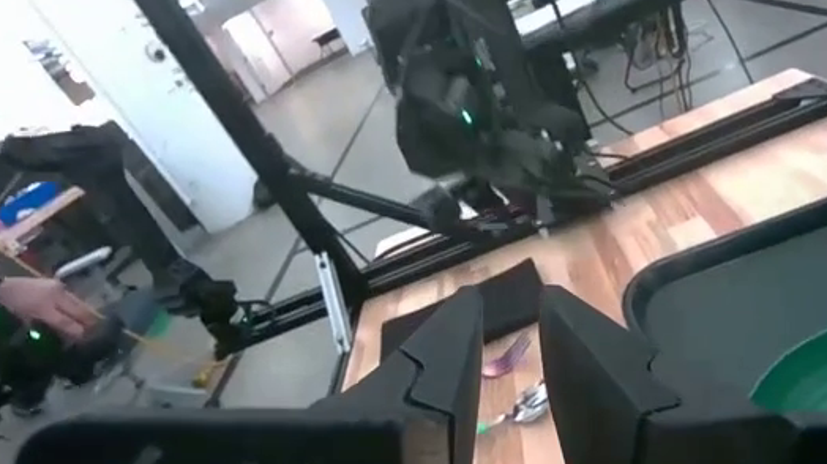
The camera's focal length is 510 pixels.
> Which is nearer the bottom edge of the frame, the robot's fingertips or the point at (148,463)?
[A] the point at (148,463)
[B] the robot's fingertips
A
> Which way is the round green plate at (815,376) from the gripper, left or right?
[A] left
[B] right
B
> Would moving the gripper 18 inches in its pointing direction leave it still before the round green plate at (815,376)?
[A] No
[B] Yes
A
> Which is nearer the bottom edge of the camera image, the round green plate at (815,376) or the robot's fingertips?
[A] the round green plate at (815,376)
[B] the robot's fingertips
A
